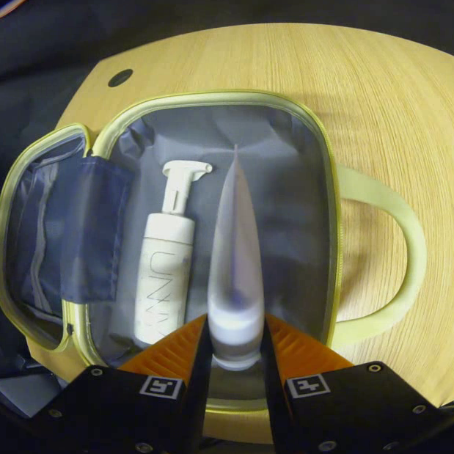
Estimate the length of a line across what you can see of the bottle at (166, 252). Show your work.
True size ≈ 4.2 cm
Edges: (142, 248), (191, 257)
Size in the image = √((191 - 142)² + (257 - 248)²) = 50 px
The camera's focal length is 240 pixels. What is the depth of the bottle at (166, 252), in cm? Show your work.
Depth = focal length × true size / size in the image = 240 × 4.2 / 50 = 20.2 cm
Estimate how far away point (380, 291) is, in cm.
18.1
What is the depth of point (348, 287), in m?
0.19
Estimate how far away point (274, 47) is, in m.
0.27
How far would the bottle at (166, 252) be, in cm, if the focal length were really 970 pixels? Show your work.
Depth = focal length × true size / size in the image = 970 × 4.2 / 50 = 81.5 cm
